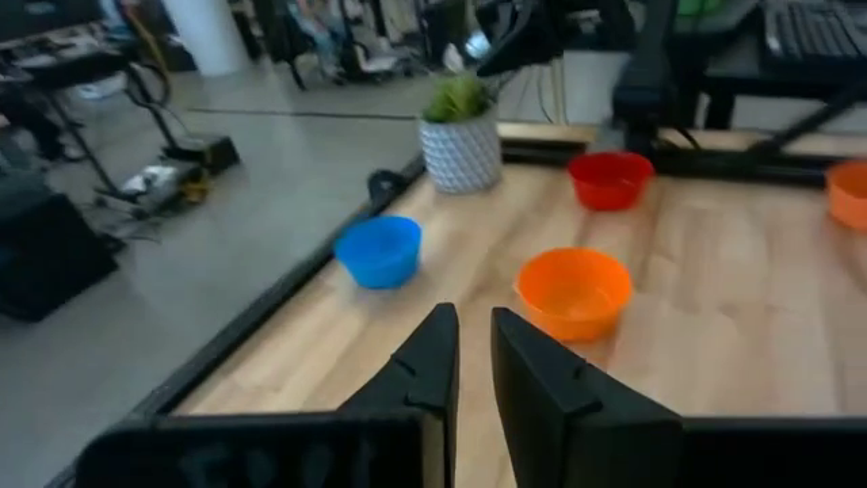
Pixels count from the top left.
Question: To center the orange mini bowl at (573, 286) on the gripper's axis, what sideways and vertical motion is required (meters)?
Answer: Right: 0.151m; down: 0.165m

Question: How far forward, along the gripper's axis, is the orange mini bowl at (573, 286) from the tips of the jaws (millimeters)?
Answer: Approximately 380mm

